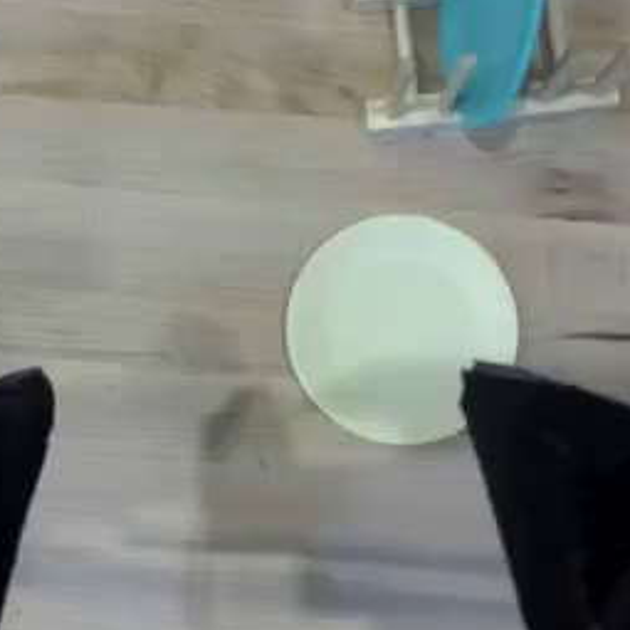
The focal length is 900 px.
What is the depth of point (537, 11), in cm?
36.2
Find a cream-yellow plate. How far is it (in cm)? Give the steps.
Pixel: (401, 329)
Opposite edges: (327, 418), (468, 237)
Apparent size = sqrt((468 - 327)^2 + (418 - 237)^2) = 229 px
Actual size: about 11.5 cm
Depth = focal length * actual size / apparent size = 900 * 11.5 / 229 = 45.2 cm
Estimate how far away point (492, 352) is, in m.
0.447
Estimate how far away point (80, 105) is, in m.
0.475
